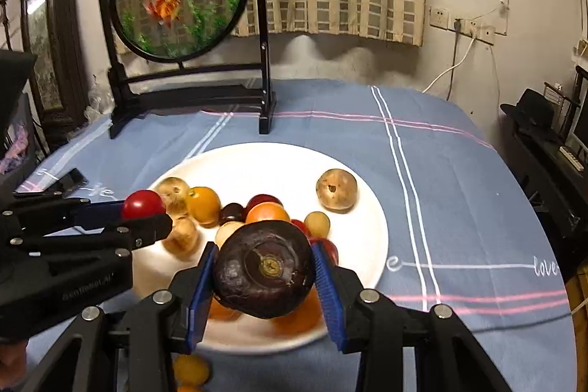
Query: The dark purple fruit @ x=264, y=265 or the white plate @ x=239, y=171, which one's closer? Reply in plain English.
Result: The dark purple fruit is in front.
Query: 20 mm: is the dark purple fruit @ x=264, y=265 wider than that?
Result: yep
